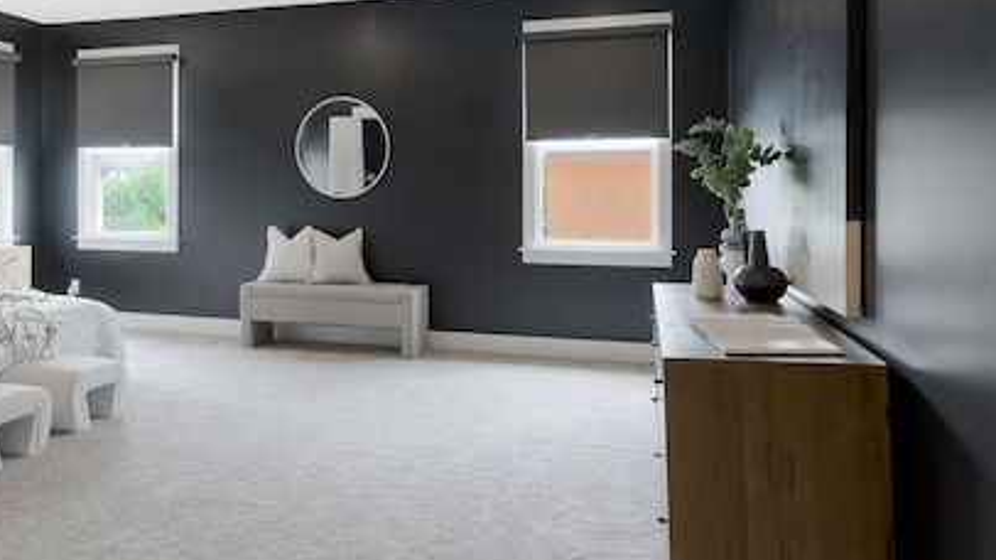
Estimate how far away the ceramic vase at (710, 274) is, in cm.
360.9
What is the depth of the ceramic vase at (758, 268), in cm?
324.4
